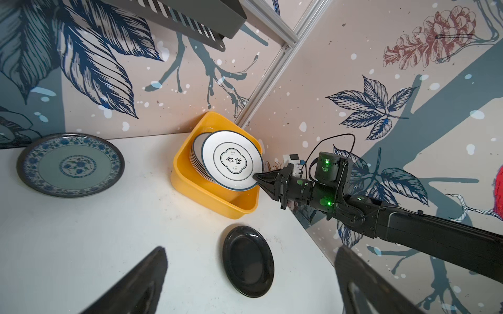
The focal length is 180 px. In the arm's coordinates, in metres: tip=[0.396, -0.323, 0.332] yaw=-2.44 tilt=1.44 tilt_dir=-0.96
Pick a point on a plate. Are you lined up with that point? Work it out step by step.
Plate: pixel (67, 165)
Where the gripper would land if lowered straight down: below the picture
Error right in the picture ≈ -0.231 m
Error up in the picture ≈ 0.227 m
Picture right, in the arm's axes = (cos(yaw), sin(yaw)) = (cos(-2.44), sin(-2.44)) = (-0.764, -0.645)
Picture up, in the arm's axes = (-sin(yaw), cos(yaw)) = (0.645, -0.764)
Move = error right × picture right + error up × picture up = -0.231 × (-0.764, -0.645) + 0.227 × (0.645, -0.764) = (0.323, -0.024) m
New position = tip + move = (0.396, -0.323) + (0.323, -0.024) = (0.719, -0.347) m
Distance to move = √(0.323² + (-0.024)²) = 0.324 m
Lined up (within 0.02 m)? 0.324 ≥ 0.02, so no
